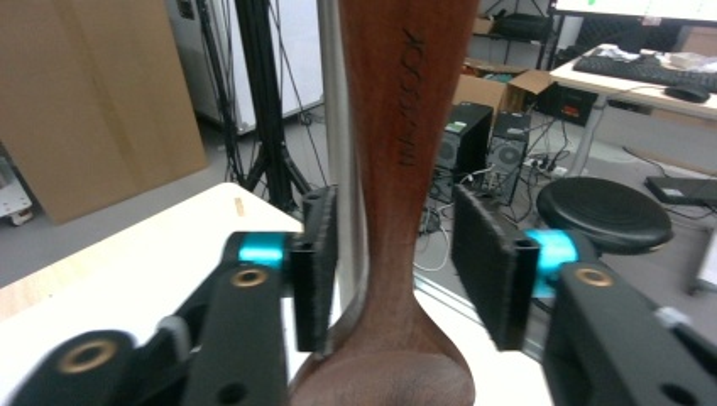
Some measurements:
Query: The wooden spoon at 406,170 nearer to the lens than point 682,193? (Y/N)
Result: Y
Query: Estimate how far from the lens point 175,202 is. No need to be exact.
Result: 6ft
Query: How far is point 43,235 from where the picture was taken? No need to be exact.
Result: 5ft
Query: depth from camera for point 291,197
No need to be exact.
Result: 5ft
